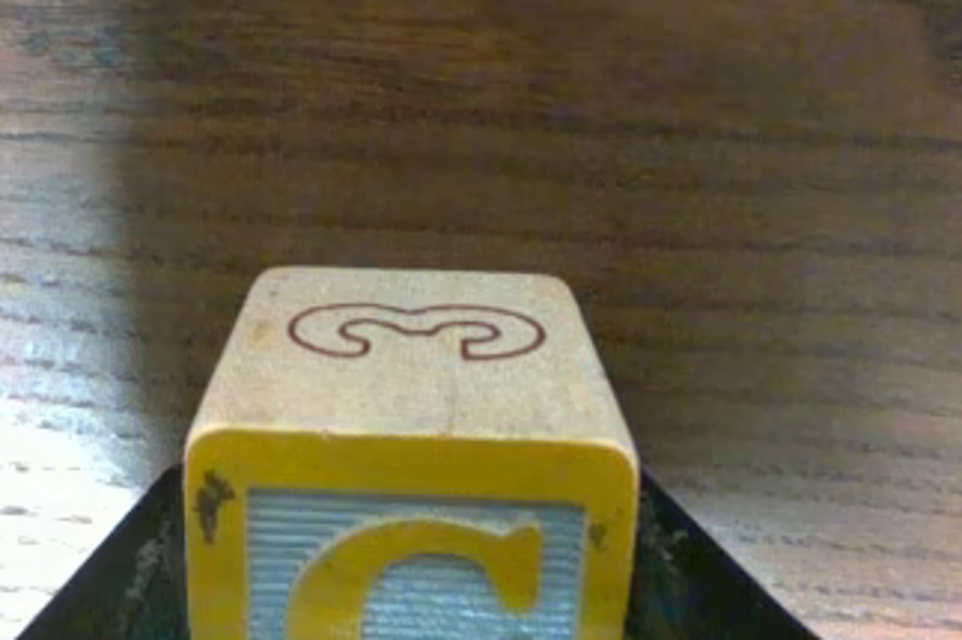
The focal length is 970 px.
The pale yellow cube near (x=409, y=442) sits 3 centimeters from the gripper's fingertips.
